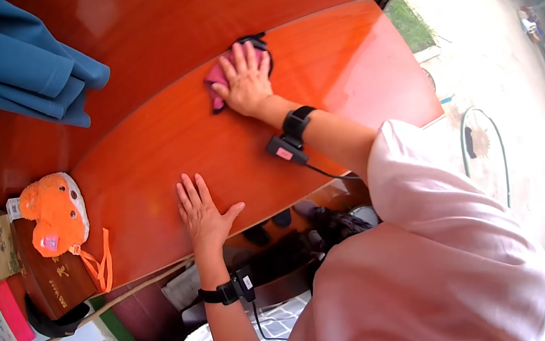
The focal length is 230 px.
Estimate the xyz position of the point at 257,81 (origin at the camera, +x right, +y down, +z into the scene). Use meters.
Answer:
(-0.031, -0.164, 0.400)

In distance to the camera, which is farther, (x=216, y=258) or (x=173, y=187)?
(x=173, y=187)

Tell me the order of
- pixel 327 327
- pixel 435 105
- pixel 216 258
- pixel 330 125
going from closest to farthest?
pixel 327 327 → pixel 330 125 → pixel 216 258 → pixel 435 105

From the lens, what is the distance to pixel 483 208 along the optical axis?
0.13 metres

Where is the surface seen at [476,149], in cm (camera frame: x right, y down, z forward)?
(180.1, -16.6, 141.6)

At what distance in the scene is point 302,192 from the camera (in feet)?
1.62

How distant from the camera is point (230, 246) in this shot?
4.175 feet

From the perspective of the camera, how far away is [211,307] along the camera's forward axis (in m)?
0.31

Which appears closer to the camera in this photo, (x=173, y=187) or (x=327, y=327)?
(x=327, y=327)

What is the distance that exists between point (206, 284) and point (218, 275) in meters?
0.03

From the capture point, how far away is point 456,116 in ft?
4.71

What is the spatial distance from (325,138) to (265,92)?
152 mm

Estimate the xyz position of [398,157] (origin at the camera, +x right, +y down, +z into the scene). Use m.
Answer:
(0.142, -0.014, 0.229)

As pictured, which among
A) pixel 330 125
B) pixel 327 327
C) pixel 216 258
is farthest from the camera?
pixel 216 258

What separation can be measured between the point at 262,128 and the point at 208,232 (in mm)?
231

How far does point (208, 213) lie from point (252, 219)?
0.10m

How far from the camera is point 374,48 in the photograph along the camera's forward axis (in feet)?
1.40

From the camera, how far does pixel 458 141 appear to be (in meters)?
1.41

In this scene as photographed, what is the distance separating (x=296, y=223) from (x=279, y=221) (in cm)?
9.9

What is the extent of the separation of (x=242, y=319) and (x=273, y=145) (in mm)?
287

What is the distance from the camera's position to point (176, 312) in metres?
0.92

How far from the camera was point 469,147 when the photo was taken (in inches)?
55.83
